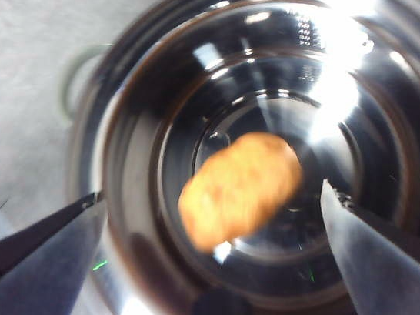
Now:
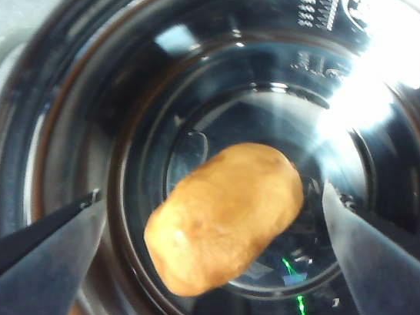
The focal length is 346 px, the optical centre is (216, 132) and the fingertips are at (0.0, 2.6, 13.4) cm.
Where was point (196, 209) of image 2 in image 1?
[218, 178]
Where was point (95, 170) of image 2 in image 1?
[140, 154]
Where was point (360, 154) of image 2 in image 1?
[348, 142]
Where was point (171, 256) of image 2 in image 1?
[199, 214]
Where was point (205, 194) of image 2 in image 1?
[225, 168]
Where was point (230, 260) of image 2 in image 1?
[243, 217]
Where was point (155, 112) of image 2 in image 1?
[188, 111]
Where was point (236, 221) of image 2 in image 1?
[247, 188]
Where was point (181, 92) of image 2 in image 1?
[208, 96]
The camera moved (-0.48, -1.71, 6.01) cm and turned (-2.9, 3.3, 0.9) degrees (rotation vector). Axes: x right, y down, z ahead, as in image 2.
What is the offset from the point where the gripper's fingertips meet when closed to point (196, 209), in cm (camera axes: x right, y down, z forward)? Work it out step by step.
Match in image 1: (218, 178)
Lens distortion: small
Without the rotation = (218, 178) rotated by (2.9, -3.3, -0.9) degrees = (199, 160)
Disparity in y = 160 - 209 = -49 px
Pixels from centre = 160 - 132 = 28 px
Depth = (focal length * move down - pixels from centre * move ahead) / disparity = (346 * (-1.71) - 28 * 6.01) / (-49) = (-591.66 - 168.28) / (-49) = -759.94 / (-49) = 15.5 cm
Right of the camera = (x - centre x) * depth / focal length = (196 - 216) * 15.5 / 346 = -0.9 cm
Down from the camera = (y - centre y) * depth / focal length = (209 - 132) * 15.5 / 346 = 3.4 cm
From the fingertips = (right, down, depth) - fingertips = (-0.9, 3.4, 15.5) - (0.0, 2.6, 13.4) = (-0.9, 0.8, 2.1) cm
Would closing now pinch that exact spot? no
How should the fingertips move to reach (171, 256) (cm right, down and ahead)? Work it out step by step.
Match in image 1: (199, 214)
Lens distortion: small
Without the rotation = (199, 214) rotated by (2.9, -3.3, -0.9) degrees = (180, 196)
Disparity in y = 196 - 256 = -60 px
Pixels from centre = 196 - 132 = 64 px
Depth = (focal length * move down - pixels from centre * move ahead) / disparity = (346 * (-1.71) - 64 * 6.01) / (-60) = (-591.66 - 384.64) / (-60) = -976.3 / (-60) = 16.3 cm
Right of the camera = (x - centre x) * depth / focal length = (171 - 216) * 16.3 / 346 = -2.1 cm
Down from the camera = (y - centre y) * depth / focal length = (256 - 132) * 16.3 / 346 = 5.8 cm
From the fingertips = (right, down, depth) - fingertips = (-2.1, 5.8, 16.3) - (0.0, 2.6, 13.4) = (-2.1, 3.2, 2.9) cm
Would closing now pinch that exact spot? no
